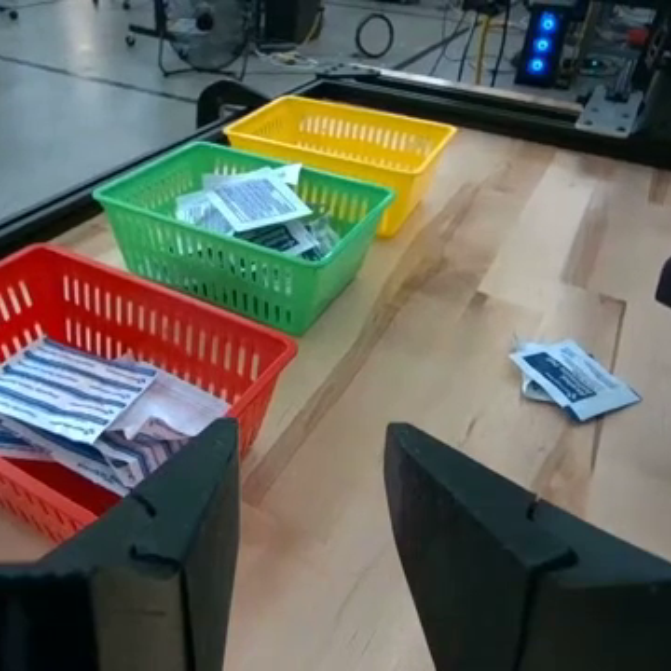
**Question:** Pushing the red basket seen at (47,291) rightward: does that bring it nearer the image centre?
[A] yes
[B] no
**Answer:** A

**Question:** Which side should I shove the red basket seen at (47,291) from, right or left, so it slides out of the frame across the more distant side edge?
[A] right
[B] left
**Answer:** B

